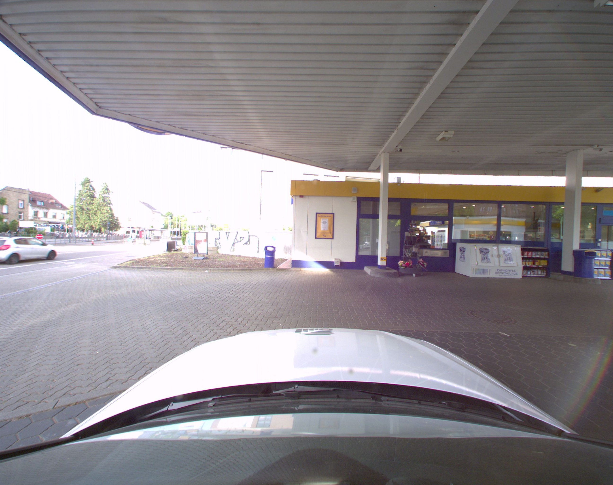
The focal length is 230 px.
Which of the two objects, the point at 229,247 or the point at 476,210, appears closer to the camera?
the point at 476,210

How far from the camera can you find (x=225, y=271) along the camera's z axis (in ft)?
31.1

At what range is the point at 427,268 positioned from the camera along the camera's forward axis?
30.4ft

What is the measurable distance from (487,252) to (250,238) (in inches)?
526

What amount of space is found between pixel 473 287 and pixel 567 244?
500cm

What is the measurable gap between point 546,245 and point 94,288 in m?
16.1

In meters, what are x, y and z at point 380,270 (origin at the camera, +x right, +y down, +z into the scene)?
(2.44, 1.02, 8.02)

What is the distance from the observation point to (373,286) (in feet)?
21.7

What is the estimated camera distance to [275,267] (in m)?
9.77

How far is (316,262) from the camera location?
30.8 feet

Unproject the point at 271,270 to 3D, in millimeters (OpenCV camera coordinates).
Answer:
(-1582, 1168, 9296)

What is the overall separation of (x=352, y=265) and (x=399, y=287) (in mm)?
2905

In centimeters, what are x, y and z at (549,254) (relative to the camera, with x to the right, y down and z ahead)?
(950, 52, 911)

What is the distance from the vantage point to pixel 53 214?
2678 inches

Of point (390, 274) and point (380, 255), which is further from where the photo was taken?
point (380, 255)

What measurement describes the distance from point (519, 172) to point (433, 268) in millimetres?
6433

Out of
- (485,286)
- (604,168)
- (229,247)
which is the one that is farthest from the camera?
(229,247)

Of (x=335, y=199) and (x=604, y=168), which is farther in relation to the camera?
(x=604, y=168)

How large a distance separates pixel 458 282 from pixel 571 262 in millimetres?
4776

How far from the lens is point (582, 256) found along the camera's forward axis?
779cm

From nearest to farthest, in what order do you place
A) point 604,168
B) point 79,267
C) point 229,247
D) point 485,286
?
point 485,286, point 604,168, point 79,267, point 229,247

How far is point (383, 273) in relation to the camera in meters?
7.84

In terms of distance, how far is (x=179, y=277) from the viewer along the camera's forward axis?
842 centimetres
